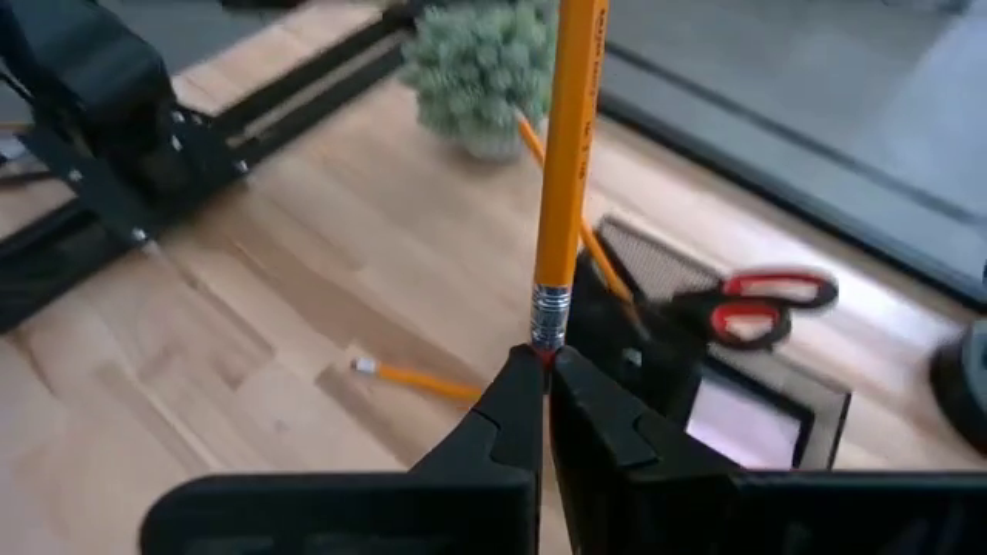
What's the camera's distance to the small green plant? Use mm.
about 417mm
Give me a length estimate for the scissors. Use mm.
about 90mm
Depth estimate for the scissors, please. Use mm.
about 289mm
